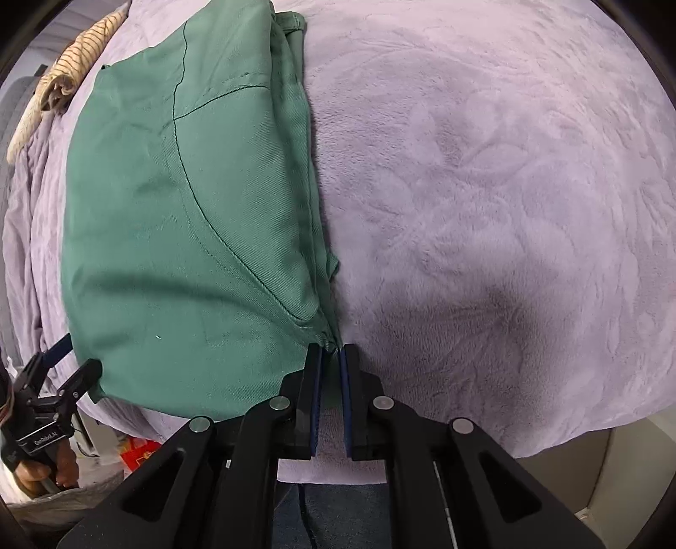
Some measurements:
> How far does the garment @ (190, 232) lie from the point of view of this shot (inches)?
4.0 in.
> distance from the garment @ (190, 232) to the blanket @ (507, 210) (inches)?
5.4 in.
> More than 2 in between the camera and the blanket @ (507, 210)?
Yes.
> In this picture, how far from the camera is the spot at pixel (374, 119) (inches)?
3.7 in.
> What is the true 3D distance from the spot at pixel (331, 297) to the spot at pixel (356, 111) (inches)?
3.3 in.
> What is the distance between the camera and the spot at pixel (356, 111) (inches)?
3.8 in.
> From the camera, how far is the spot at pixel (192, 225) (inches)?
3.9 in.
